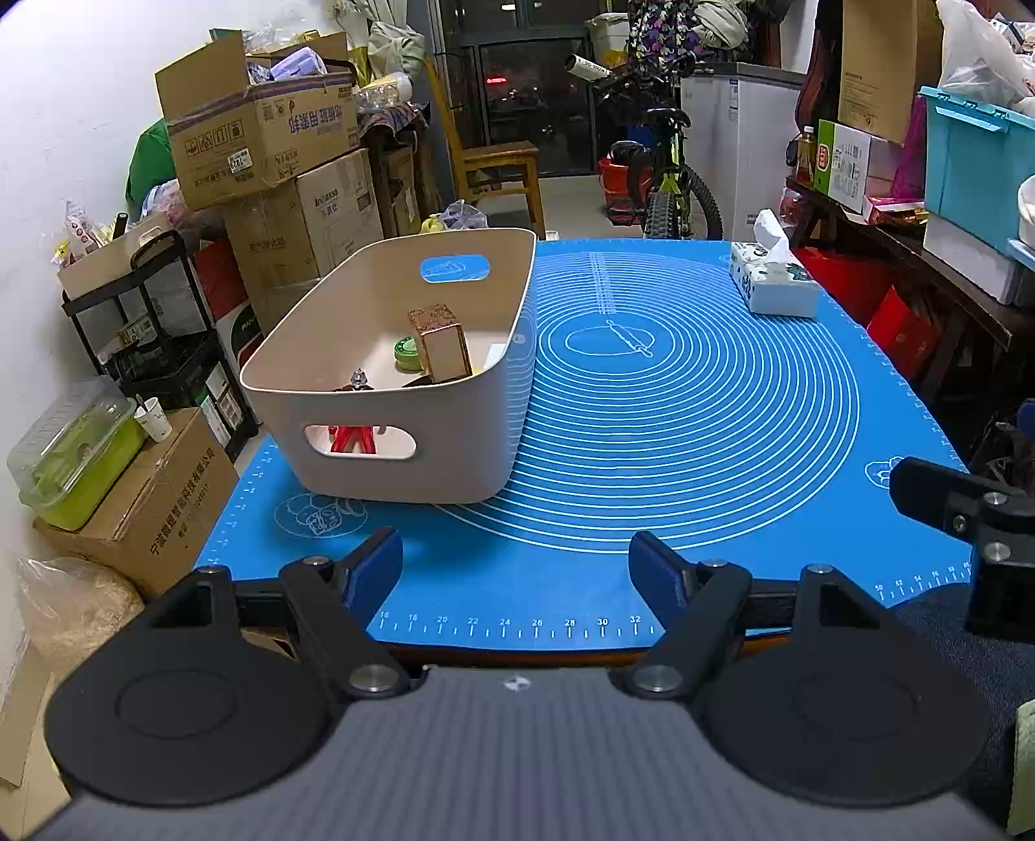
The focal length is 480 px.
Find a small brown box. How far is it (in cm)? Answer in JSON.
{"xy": [442, 342], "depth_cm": 40.4}
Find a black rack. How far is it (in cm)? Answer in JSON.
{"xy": [154, 323], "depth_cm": 79.2}
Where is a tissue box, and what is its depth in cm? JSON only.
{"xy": [773, 284], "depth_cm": 51.0}
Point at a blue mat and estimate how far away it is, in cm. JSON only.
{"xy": [680, 414], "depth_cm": 41.1}
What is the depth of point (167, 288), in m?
0.933
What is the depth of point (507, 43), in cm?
245.1
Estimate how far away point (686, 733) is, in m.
0.047
